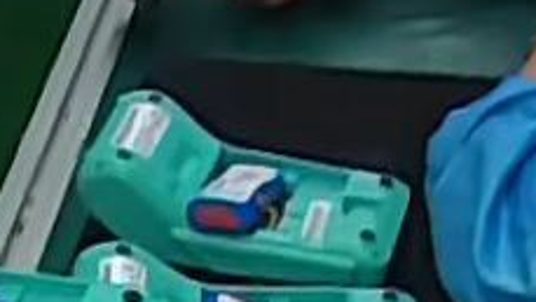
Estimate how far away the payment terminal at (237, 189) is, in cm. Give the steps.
Endpoints: (89, 149), (392, 260)
Actual size ≈ 17.9 cm
Size in pixels = √((392 − 89)² + (260 − 149)²) = 323 px
Focal length ≈ 1540 px
Depth = focal length × actual size ÷ size in pixels = 1540 × 17.9 ÷ 323 = 85.3 cm
